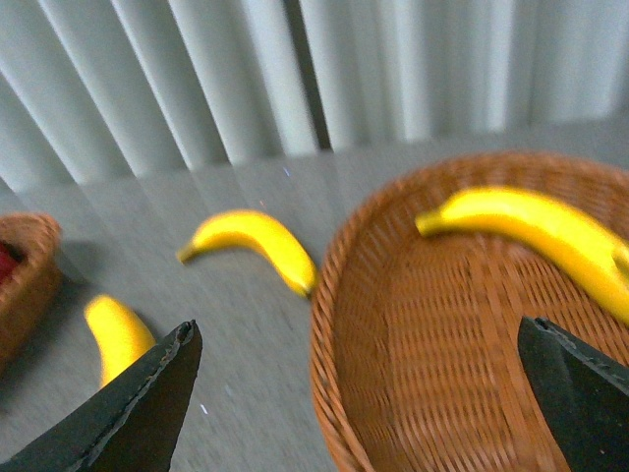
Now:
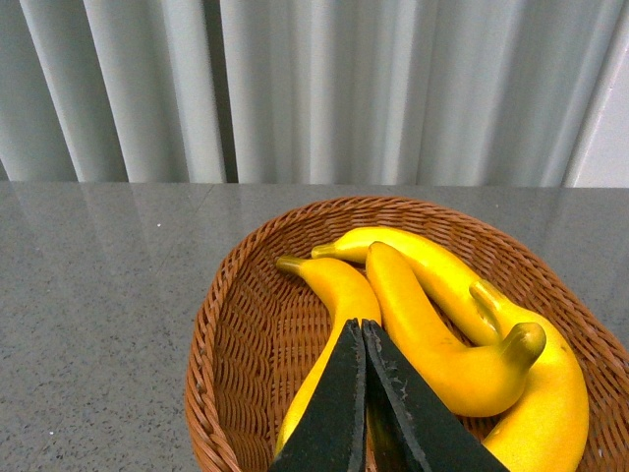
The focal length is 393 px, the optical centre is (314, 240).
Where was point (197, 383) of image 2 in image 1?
[320, 378]
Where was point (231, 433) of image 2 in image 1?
[357, 423]
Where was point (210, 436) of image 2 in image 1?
[340, 431]
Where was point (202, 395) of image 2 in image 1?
[328, 391]
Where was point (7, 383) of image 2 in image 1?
hidden
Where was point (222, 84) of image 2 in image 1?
[305, 50]
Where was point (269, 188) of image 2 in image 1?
[364, 152]
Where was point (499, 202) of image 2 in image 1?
out of view
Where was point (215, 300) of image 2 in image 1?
[328, 290]
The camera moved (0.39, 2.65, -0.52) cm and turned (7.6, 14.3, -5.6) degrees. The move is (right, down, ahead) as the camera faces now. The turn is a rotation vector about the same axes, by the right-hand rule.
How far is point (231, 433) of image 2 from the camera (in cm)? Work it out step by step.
Same point in image 1: (357, 423)
Lens distortion: small
Without the rotation = (357, 423) rotated by (-7.6, -14.3, 5.6) degrees = (235, 492)
Disparity in y = 492 - 433 = 59 px
Pixels from centre = 492 - 240 = 252 px
Depth = (focal length * move down - pixels from centre * move ahead) / disparity = (393 * 2.65 - 252 * (-0.52)) / 59 = (1041.45 - (-131.04)) / 59 = 1172.49 / 59 = 19.9 cm
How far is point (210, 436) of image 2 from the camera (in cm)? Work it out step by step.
Same point in image 1: (340, 431)
Lens distortion: small
Without the rotation = (340, 431) rotated by (-7.6, -14.3, 5.6) degrees = (215, 502)
Disparity in y = 502 - 436 = 66 px
Pixels from centre = 502 - 240 = 262 px
Depth = (focal length * move down - pixels from centre * move ahead) / disparity = (393 * 2.65 - 262 * (-0.52)) / 66 = (1041.45 - (-136.24)) / 66 = 1177.69 / 66 = 17.8 cm
